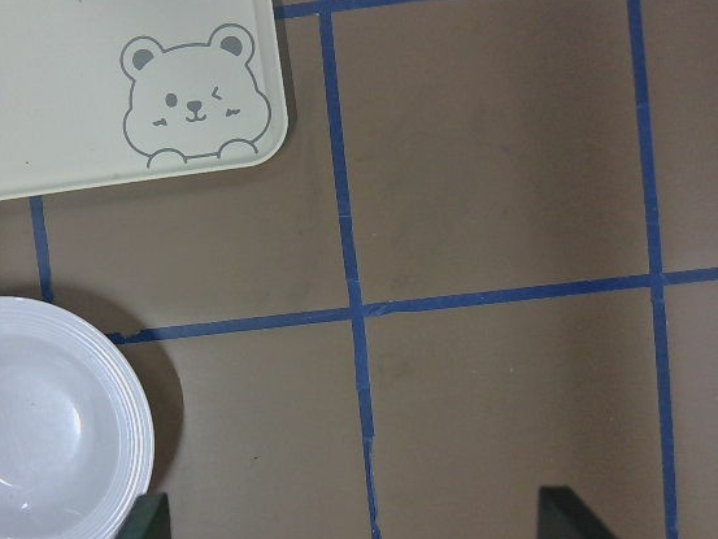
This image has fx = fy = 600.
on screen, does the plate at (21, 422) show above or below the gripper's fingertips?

above

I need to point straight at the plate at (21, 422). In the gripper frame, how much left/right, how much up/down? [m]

left by 0.244m, down by 0.090m

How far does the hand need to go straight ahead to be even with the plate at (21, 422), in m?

0.322m

